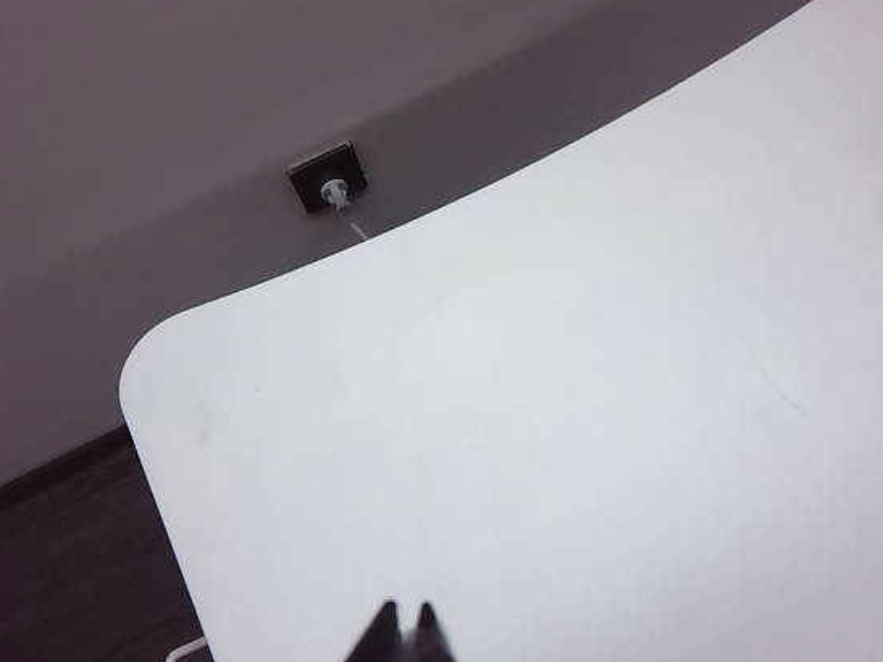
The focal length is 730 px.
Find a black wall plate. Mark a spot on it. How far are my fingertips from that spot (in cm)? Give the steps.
Where the fingertips would meet: pixel (403, 630), depth: about 9.5 cm
Black wall plate: pixel (338, 163), depth: about 89.5 cm
Ahead = object depth - fingertip depth = 89.5 - 9.5 = 80.0 cm
Right of the fingertips: about -15.8 cm
Down from the fingertips: about -24.8 cm
Distance = sqrt(ahead^2 + right^2 + down^2) = sqrt(80.0^2 + (-15.8)^2 + (-24.8)^2) = 85.2 cm
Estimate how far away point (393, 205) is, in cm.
100.8
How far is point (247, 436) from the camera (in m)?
0.436
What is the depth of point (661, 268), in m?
0.461
